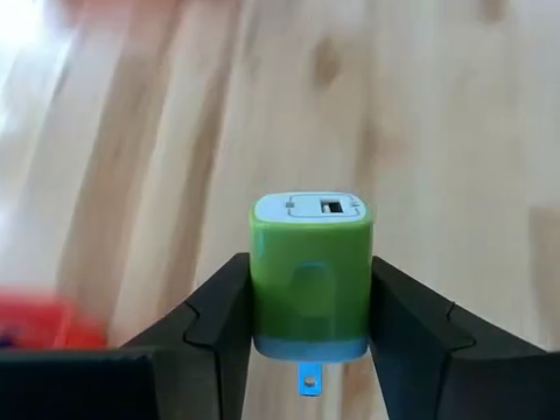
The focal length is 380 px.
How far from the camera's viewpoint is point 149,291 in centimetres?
21.7

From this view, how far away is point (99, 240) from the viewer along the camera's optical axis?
0.756 feet

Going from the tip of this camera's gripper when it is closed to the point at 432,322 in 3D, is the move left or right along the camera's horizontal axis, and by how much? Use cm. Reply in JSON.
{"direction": "right", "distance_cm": 2.0}

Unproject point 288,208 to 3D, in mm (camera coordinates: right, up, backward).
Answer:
(2, 0, -88)

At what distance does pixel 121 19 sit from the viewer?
0.942 ft

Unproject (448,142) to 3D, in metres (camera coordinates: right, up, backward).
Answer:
(0.100, 0.040, -0.226)

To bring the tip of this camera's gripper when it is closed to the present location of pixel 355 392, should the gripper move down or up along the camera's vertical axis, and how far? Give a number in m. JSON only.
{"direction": "down", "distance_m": 0.072}

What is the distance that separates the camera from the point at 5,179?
25.3cm

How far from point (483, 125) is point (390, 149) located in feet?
0.186

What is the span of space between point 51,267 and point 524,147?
291 millimetres

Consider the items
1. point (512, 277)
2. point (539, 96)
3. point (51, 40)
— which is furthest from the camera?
point (51, 40)

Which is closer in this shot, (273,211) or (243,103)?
(273,211)

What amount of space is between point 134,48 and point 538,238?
28.9 cm

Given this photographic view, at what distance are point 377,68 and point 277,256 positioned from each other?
204 millimetres

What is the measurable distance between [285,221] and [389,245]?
0.143 meters

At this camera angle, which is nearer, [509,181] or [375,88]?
[509,181]

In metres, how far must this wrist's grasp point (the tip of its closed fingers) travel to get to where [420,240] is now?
0.122

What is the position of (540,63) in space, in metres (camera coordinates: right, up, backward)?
(0.160, 0.090, -0.235)

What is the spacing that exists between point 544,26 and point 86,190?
312 millimetres

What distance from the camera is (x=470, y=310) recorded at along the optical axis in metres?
0.195

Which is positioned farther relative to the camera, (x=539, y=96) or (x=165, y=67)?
(x=165, y=67)

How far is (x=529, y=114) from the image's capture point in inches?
8.88

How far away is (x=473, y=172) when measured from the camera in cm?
21.9

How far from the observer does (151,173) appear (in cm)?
24.2

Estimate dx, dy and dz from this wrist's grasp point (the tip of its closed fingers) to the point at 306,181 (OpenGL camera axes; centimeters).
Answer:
(0.8, 3.7, -11.8)

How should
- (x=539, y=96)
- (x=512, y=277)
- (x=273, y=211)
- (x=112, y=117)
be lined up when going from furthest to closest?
1. (x=112, y=117)
2. (x=539, y=96)
3. (x=512, y=277)
4. (x=273, y=211)

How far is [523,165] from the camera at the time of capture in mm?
217
